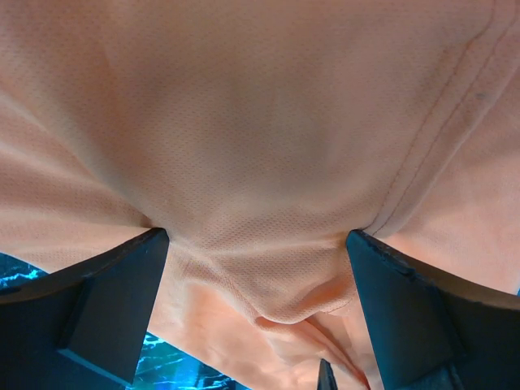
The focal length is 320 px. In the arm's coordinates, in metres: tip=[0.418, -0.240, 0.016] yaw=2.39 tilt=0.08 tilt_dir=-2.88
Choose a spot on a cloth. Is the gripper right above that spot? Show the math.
Cloth: at (264, 129)
Where the gripper would land: (257, 239)
Gap right in the picture ≈ 0.002 m
Gap up in the picture ≈ 0.058 m
Picture right, in the arm's axes = (cos(yaw), sin(yaw)) = (cos(2.39), sin(2.39)) = (-0.731, 0.683)
Picture up, in the arm's axes = (-sin(yaw), cos(yaw)) = (-0.683, -0.731)
Move = gap right × picture right + gap up × picture up = 0.002 × (-0.731, 0.683) + 0.058 × (-0.683, -0.731) = (-0.041, -0.041) m
New position = tip + move = (0.418, -0.240) + (-0.041, -0.041) = (0.377, -0.281) m
Length of the move = √((-0.041)² + (-0.041)²) = 0.058 m
Lined up (within 0.02 m)? 0.058 ≥ 0.02, so no
